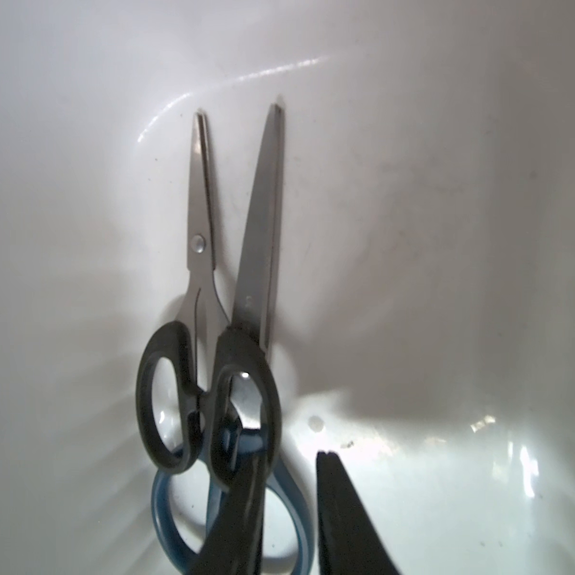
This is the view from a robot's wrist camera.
Query: If the photo were flipped horizontally, which side would the black handle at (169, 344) be on, right or left?
Result: Right.
Query: If this image were projected onto a see-through screen, is the black handle on the right or left for viewers on the projector's side?
Result: Left.
